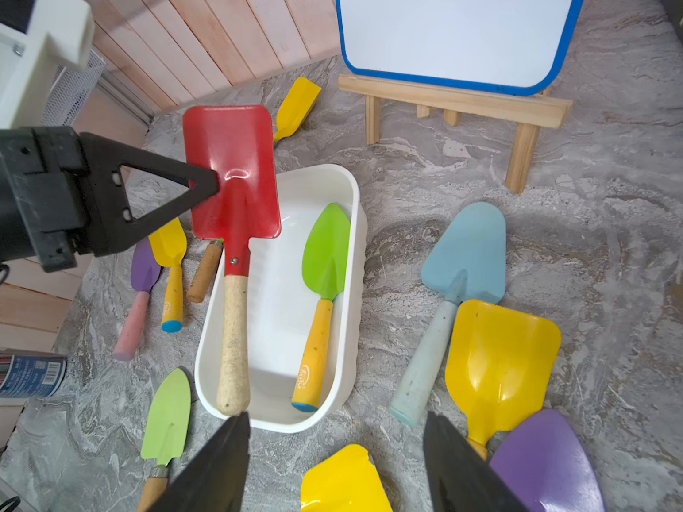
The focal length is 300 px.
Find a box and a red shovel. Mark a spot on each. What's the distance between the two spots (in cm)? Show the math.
Box: at (281, 331), depth ≈ 35.0 cm
Red shovel: at (232, 184), depth ≈ 22.4 cm
Offset in the image plane ≈ 13.1 cm
Depth offset = 35.0 - 22.4 = 12.6 cm
Distance = √(offset in the image plane² + depth offset²) = √(13.1² + 12.6²) = 18.2 cm
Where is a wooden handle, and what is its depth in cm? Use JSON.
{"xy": [234, 340], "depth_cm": 19.9}
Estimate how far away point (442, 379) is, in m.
0.26
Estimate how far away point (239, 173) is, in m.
0.22
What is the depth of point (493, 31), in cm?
22.5
